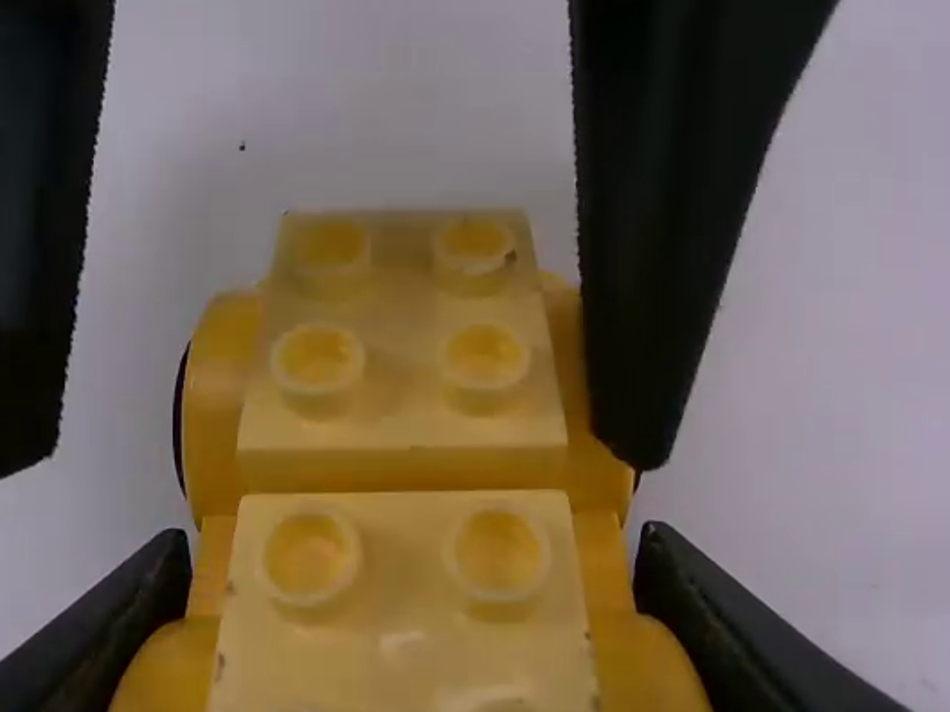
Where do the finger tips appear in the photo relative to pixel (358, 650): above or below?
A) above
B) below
A
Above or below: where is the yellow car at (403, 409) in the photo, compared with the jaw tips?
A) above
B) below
A
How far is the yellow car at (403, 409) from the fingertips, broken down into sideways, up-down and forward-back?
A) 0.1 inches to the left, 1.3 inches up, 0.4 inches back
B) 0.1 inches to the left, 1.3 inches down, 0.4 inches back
A
